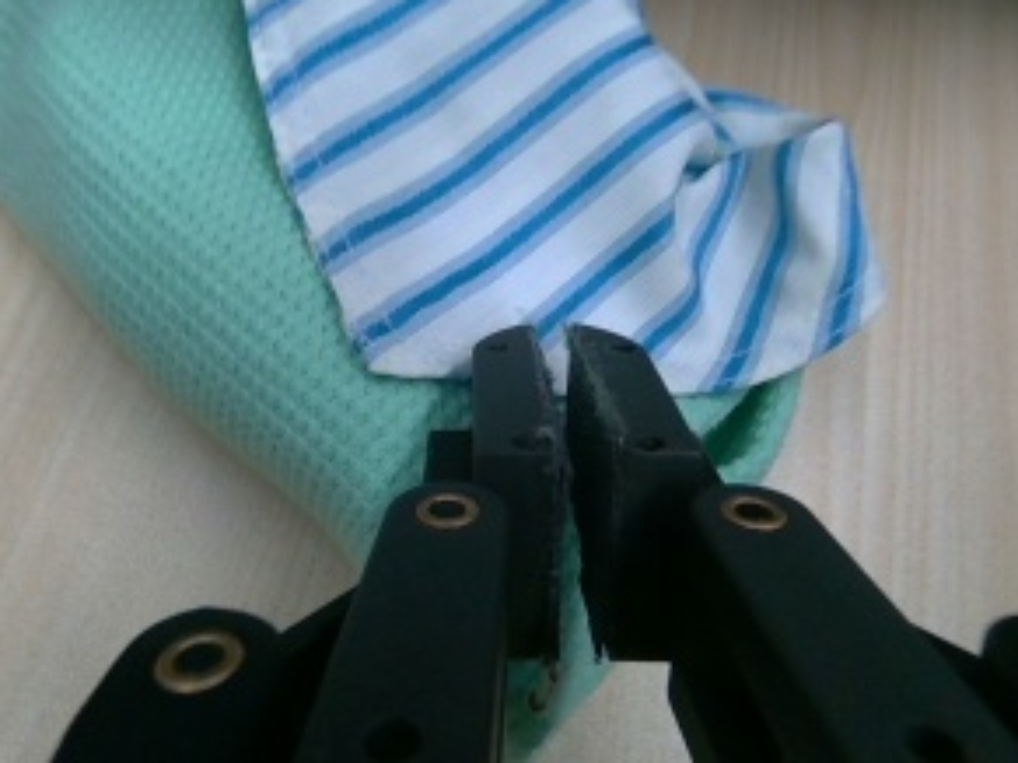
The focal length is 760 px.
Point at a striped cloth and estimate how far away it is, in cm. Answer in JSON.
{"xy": [540, 187], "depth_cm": 10.7}
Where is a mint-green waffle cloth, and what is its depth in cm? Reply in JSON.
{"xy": [68, 47], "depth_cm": 10.0}
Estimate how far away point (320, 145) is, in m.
0.099
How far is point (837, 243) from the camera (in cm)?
11.0
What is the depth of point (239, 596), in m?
0.121
